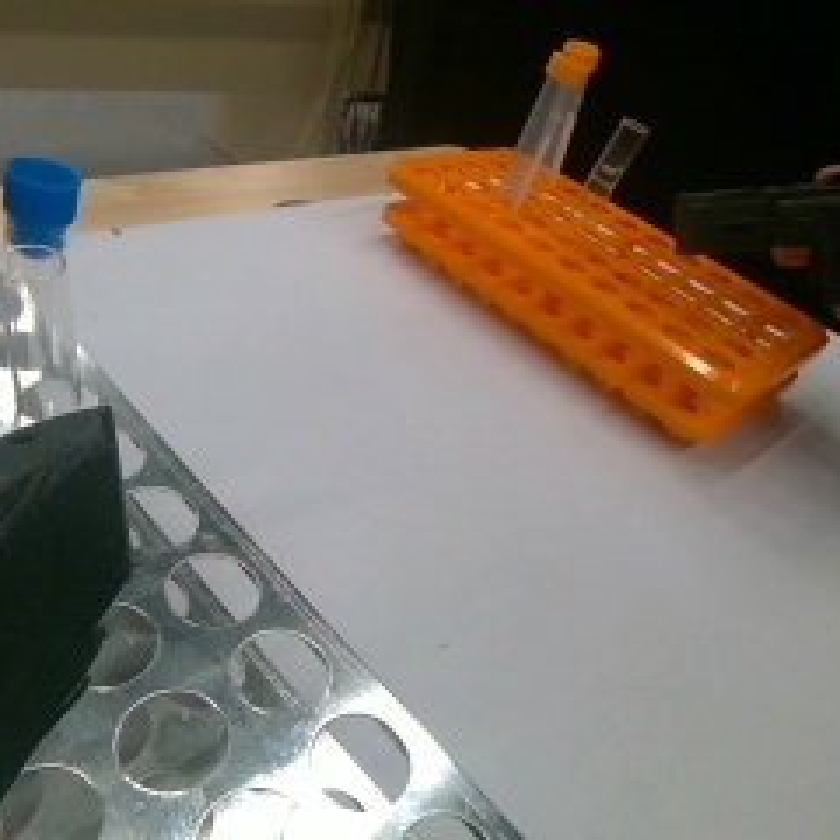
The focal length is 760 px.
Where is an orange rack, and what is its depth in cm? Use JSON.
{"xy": [645, 313], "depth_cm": 38.0}
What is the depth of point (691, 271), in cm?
42.8
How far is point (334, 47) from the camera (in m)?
1.735
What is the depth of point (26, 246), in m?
0.172
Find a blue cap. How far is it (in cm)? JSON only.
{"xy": [40, 183], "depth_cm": 16.8}
